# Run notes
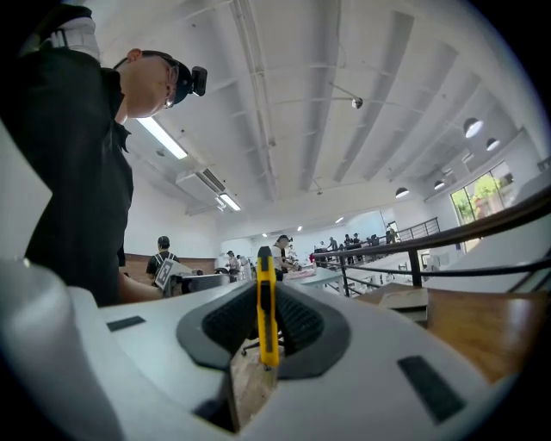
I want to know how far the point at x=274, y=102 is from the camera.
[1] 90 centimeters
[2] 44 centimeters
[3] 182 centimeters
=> [3] 182 centimeters
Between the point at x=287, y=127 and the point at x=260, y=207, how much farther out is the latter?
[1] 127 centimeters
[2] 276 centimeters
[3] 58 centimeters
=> [2] 276 centimeters
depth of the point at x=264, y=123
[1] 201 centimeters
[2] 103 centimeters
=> [1] 201 centimeters
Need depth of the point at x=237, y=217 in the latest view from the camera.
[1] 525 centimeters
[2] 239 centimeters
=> [1] 525 centimeters
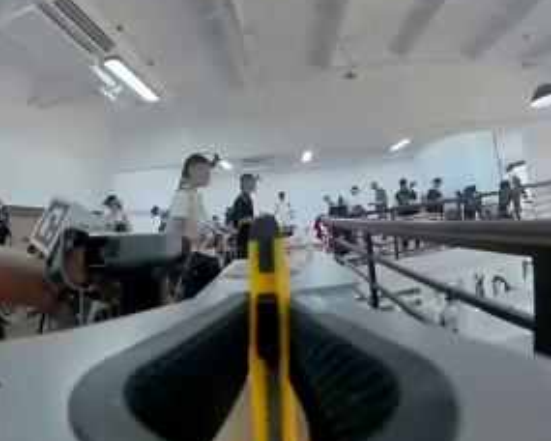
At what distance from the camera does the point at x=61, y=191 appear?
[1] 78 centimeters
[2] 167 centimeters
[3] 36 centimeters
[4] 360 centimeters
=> [4] 360 centimeters
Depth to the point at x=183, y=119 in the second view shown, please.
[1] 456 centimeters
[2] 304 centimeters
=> [1] 456 centimeters
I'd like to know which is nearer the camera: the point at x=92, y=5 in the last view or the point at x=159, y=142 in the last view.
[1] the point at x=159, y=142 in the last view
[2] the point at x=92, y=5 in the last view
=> [2] the point at x=92, y=5 in the last view
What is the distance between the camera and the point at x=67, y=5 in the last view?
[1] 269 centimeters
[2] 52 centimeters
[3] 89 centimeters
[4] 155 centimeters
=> [4] 155 centimeters
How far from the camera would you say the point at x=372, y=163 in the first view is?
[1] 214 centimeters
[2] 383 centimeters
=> [2] 383 centimeters
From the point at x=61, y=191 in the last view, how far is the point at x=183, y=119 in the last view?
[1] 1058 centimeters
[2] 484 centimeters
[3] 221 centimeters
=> [3] 221 centimeters
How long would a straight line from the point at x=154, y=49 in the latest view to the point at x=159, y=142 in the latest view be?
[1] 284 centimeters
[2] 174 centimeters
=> [2] 174 centimeters
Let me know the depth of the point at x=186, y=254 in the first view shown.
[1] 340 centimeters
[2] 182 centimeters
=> [1] 340 centimeters
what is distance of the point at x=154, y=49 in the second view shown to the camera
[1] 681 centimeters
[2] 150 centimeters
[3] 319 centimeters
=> [3] 319 centimeters
